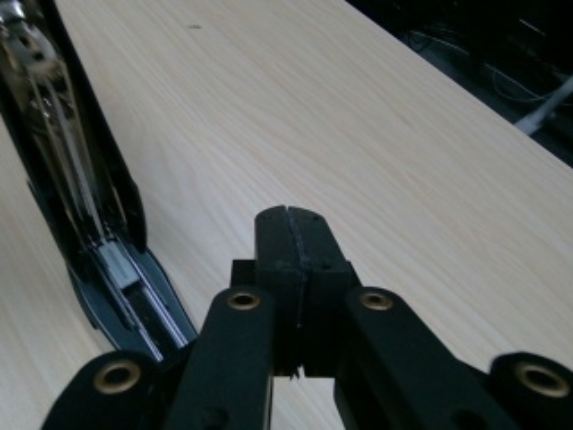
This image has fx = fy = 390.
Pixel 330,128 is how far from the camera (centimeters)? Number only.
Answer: 37.2
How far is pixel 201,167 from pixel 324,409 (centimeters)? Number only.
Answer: 19.6
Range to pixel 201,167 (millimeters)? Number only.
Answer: 312
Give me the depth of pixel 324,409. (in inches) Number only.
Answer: 9.3
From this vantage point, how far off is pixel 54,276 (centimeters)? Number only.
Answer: 23.7
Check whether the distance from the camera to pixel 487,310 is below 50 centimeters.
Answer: yep
